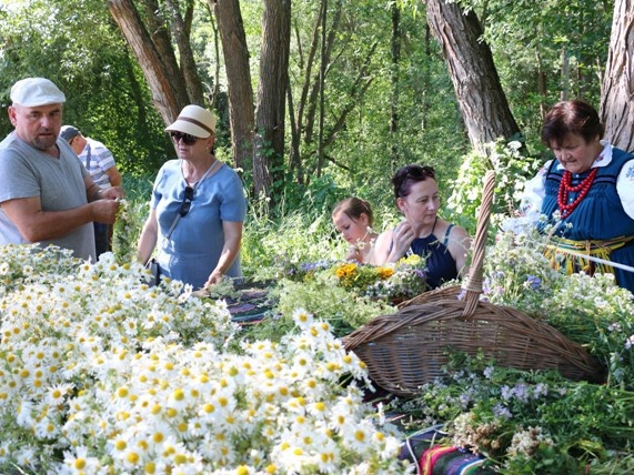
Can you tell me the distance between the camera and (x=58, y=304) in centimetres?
199

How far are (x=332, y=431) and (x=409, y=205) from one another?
2.49m

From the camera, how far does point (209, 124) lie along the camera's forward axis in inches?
152

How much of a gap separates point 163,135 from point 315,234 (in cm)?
1635

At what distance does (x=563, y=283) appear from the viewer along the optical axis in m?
2.26

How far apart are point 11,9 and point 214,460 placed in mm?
20211

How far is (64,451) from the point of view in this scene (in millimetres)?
1435

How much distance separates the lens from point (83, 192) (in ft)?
12.1

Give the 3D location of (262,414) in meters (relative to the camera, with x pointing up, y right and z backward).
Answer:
(-0.28, -0.08, -1.20)

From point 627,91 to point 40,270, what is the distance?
9.39 ft

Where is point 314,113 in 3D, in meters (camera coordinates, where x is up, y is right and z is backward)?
(3.17, -0.06, -19.65)

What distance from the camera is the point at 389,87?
61.6 ft

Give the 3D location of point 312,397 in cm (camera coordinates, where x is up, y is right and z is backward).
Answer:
(-26, -1, -124)

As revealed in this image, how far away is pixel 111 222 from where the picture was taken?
3.37m

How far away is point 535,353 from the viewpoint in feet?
6.15

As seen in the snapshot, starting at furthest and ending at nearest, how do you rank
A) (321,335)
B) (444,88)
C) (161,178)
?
(444,88), (161,178), (321,335)

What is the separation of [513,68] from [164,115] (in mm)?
9096

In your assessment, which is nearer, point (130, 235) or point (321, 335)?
point (321, 335)

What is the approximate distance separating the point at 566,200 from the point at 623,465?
1.69 meters

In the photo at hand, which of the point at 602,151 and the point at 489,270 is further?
the point at 602,151

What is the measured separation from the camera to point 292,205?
31.1 feet

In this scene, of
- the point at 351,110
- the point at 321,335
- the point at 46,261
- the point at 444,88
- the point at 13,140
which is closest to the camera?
the point at 321,335

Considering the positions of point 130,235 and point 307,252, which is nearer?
point 130,235
